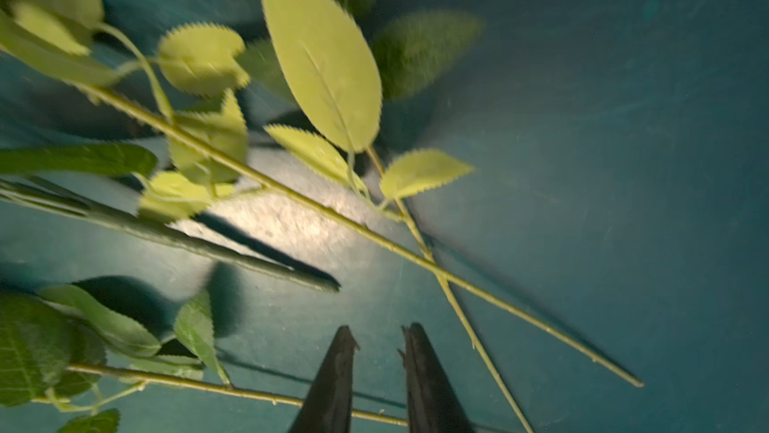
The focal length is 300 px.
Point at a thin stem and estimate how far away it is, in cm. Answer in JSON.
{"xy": [123, 105], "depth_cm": 12.2}
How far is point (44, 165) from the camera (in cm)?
10.9
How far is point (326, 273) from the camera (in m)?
0.175
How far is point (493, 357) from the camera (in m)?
0.210
